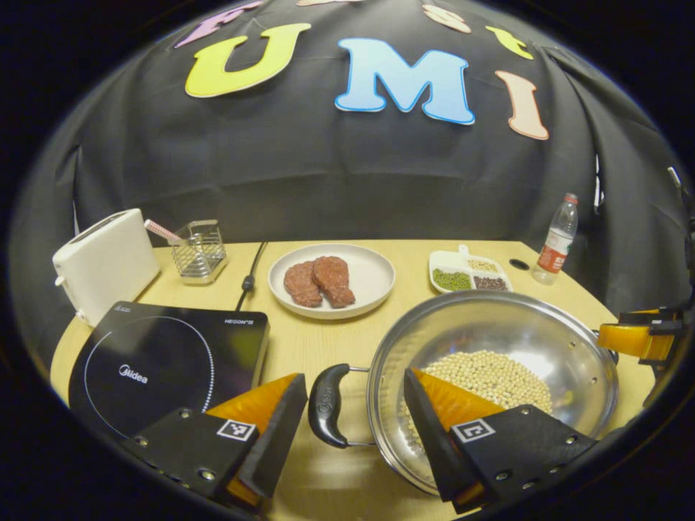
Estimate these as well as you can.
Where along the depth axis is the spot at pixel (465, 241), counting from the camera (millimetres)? Around 595 millimetres.
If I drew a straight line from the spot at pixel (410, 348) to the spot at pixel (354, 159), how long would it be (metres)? Around 0.485 metres.
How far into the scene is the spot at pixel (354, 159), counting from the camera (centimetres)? Around 51.0 centimetres.
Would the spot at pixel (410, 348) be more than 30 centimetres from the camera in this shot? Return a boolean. False
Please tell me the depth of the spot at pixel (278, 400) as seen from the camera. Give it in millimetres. Around 106 millimetres.
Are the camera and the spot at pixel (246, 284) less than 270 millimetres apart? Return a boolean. False
